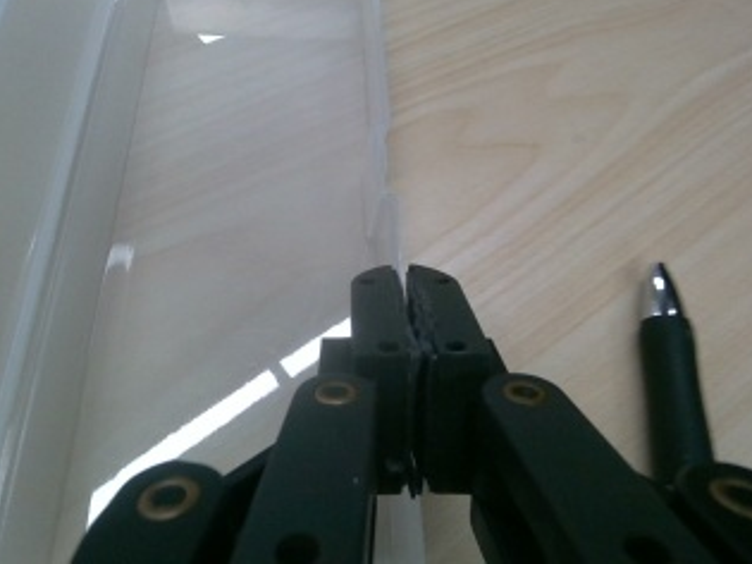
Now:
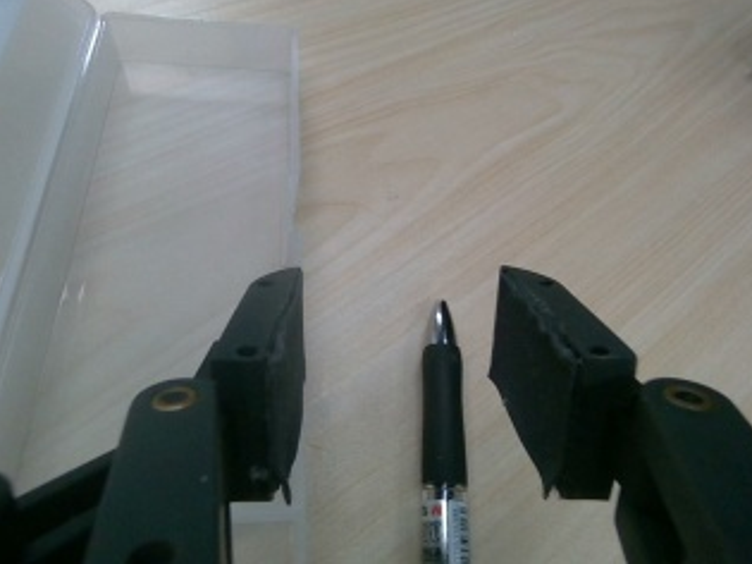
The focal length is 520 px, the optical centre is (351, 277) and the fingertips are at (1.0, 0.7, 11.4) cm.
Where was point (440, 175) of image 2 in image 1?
[632, 113]
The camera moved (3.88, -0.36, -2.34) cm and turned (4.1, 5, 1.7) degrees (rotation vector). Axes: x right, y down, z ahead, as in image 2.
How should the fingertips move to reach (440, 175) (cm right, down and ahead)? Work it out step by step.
Same point in image 1: (632, 113)
Lens distortion: small
With the camera's turn undone = (632, 113) rotated by (-4.1, -5, -1.7) degrees = (567, 152)
Disparity in x = 567 − 440 = 127 px
Pixels from centre = 567 − 351 = 216 px
Depth = (focal length × move right − pixels from centre × move ahead) / disparity = (520 × 3.88 − 216 × (-2.34)) / 127 = (2017.6 − (-505.44)) / 127 = 2523.04 / 127 = 19.9 cm
Right of the camera = (x − centre x) × depth / focal length = (440 − 351) × 19.9 / 520 = 3.4 cm
Down from the camera = (y − centre y) × depth / focal length = (175 − 277) × 19.9 / 520 = -3.9 cm
From the fingertips = (right, down, depth) − fingertips = (3.4, -3.9, 19.9) − (1.0, 0.7, 11.4) = (2.4, -4.6, 8.5) cm
Between the fingers? no
